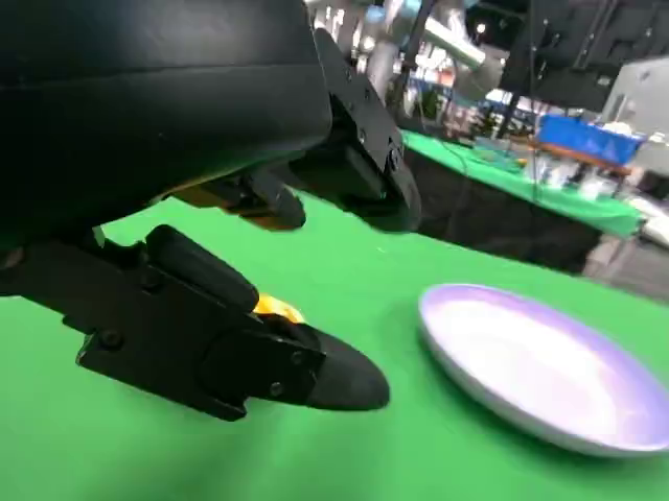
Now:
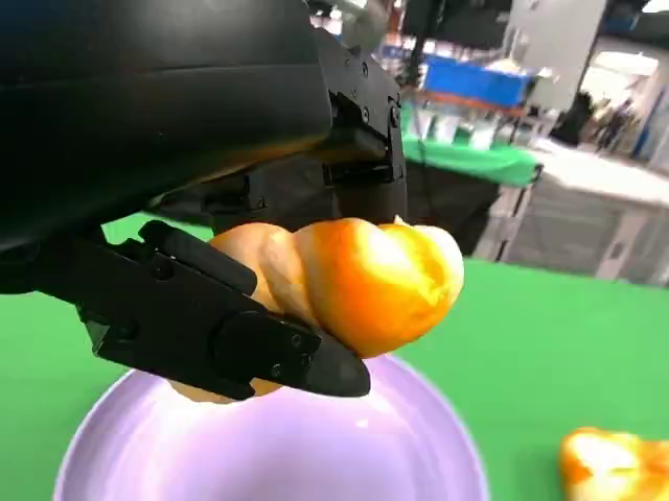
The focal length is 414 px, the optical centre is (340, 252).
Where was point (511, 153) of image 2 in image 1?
[616, 206]
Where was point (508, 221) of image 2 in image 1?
[605, 268]
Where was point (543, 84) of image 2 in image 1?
[648, 147]
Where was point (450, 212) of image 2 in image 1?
[551, 251]
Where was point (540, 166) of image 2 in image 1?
[643, 221]
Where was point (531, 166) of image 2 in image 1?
[634, 219]
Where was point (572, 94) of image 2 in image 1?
out of view
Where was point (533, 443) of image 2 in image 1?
out of view
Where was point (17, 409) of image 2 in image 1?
[354, 302]
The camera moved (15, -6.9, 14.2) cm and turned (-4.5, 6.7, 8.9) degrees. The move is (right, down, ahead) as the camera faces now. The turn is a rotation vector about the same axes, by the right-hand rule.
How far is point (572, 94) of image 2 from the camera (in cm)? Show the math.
Match in image 1: out of view, so can't triangulate
Estimated depth ~ 119.7 cm
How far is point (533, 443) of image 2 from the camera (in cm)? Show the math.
Match in image 1: out of view, so can't triangulate
Estimated depth ~ 25.8 cm
